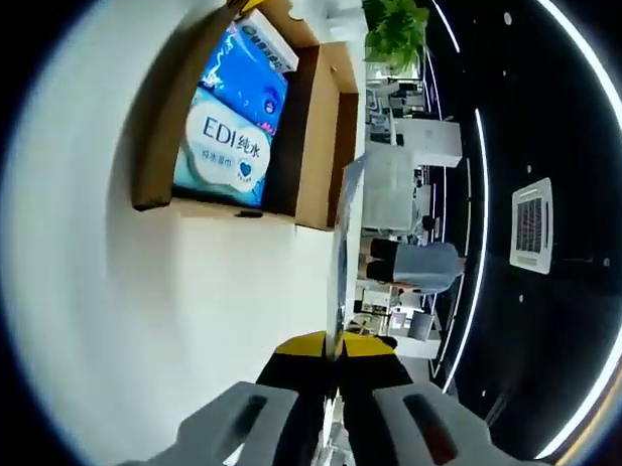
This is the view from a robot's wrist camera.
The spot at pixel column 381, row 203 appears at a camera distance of 1.034 meters.
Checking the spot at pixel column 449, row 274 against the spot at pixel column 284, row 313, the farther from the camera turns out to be the spot at pixel column 449, row 274.
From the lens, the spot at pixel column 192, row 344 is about 0.207 meters away.
